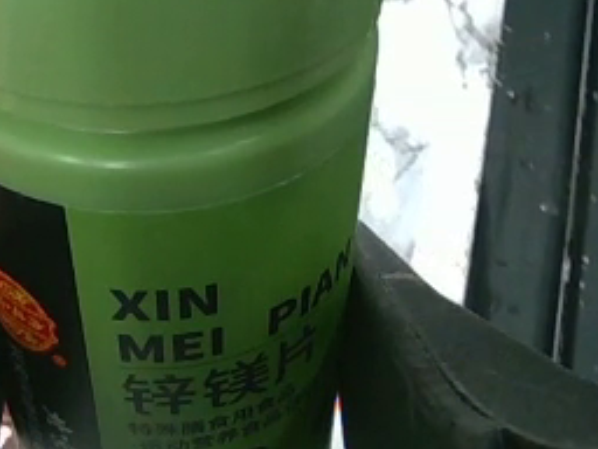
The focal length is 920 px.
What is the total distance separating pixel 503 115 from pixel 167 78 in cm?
27.3

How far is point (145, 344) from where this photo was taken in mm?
97

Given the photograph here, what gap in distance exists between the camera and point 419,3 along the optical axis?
33.5 cm

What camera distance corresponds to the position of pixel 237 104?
0.259 feet

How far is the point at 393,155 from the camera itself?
1.055ft

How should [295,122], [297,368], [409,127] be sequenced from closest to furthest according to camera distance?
[295,122]
[297,368]
[409,127]

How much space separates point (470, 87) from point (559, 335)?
90 mm

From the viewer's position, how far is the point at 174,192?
0.08 metres

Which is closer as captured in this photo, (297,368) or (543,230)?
(297,368)

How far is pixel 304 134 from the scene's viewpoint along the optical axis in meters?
0.09

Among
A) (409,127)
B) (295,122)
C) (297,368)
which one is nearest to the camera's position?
(295,122)

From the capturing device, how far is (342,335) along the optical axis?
0.13 metres

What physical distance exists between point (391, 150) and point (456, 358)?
23.3 cm

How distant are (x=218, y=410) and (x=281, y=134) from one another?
0.04 meters

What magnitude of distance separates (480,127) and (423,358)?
0.803 ft

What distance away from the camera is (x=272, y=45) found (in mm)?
76

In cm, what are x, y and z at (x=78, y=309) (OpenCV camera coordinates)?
(-2.3, 0.9, 9.4)

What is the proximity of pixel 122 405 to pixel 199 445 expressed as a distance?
0.01m

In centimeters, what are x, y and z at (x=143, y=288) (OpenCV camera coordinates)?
(-1.6, 0.6, 9.1)

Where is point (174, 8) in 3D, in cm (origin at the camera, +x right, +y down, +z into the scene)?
(-1.0, -1.7, 7.0)

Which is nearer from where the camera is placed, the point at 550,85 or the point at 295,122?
the point at 295,122

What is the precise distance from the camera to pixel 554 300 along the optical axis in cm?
32.3

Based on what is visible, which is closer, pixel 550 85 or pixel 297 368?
pixel 297 368
